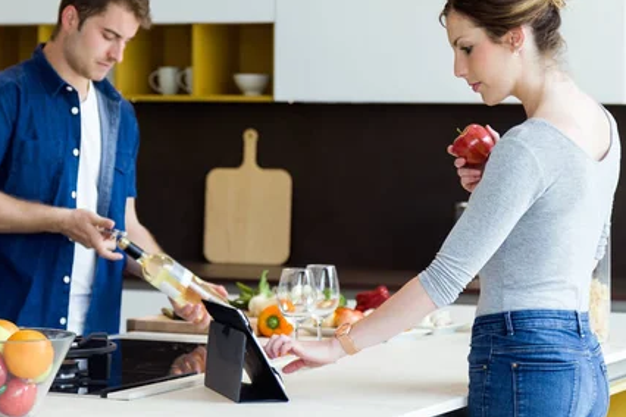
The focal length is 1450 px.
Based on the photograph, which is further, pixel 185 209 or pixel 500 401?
pixel 185 209

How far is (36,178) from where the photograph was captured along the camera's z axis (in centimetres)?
354

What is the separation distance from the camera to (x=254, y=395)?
246cm

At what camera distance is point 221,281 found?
4918mm

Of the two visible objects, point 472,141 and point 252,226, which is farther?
point 252,226

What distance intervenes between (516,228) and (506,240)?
0.03 meters

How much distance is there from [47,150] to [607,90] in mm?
2026

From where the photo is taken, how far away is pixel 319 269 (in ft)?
9.62

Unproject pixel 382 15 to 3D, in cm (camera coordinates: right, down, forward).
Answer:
(24, -66, 494)

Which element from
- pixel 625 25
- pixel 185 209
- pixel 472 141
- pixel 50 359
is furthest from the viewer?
pixel 185 209

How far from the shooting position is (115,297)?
3669mm

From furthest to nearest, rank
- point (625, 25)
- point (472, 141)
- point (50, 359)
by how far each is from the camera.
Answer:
point (625, 25), point (472, 141), point (50, 359)

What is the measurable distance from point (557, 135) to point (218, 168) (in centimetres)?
324

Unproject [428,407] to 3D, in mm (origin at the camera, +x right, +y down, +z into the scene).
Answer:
(192, 331, 2414)

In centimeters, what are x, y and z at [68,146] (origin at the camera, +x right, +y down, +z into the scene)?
(-60, -15, 357)

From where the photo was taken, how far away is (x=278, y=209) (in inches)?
214

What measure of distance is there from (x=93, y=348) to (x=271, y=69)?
2809mm

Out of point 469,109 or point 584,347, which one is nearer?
point 584,347

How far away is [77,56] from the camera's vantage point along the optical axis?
3.54m

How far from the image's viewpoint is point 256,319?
3.44 meters

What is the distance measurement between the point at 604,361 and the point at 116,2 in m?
1.52

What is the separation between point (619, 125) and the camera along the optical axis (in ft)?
16.8

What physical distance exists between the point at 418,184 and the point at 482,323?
2918 mm
